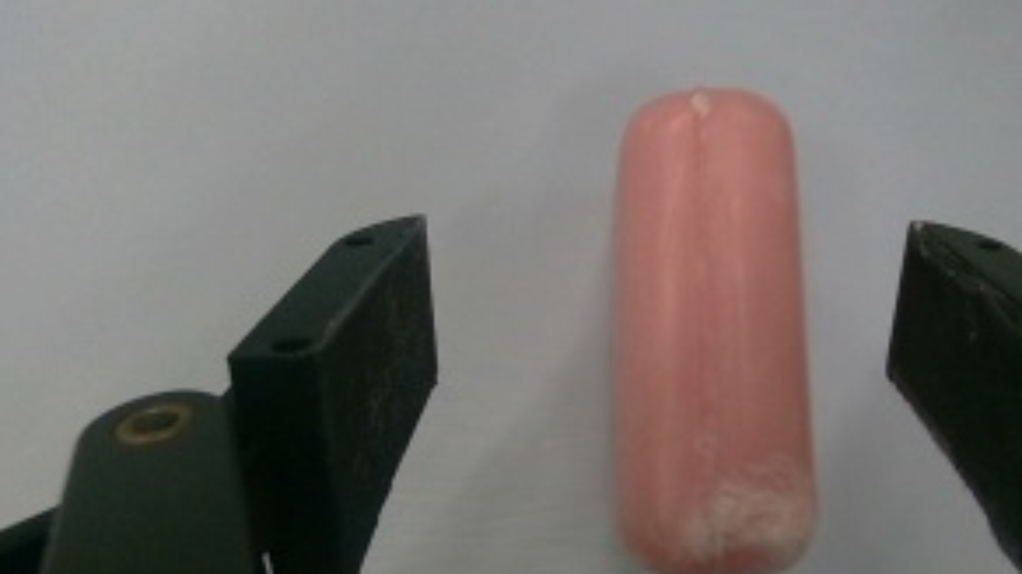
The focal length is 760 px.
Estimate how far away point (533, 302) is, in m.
0.17
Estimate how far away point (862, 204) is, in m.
0.18
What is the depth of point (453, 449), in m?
0.16
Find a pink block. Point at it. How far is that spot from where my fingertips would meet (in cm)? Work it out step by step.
Where the fingertips would meet: at (649, 258), depth ≈ 10.8 cm
Pink block: at (715, 484), depth ≈ 10.7 cm
Forward = object depth - fingertip depth = 10.7 - 10.8 = -0.1 cm
Right of the fingertips ≈ 0.9 cm
Down from the fingertips ≈ 3.2 cm
Total distance = sqrt(forward^2 + right^2 + down^2) = sqrt((-0.1)^2 + 0.9^2 + 3.2^2) = 3.3 cm
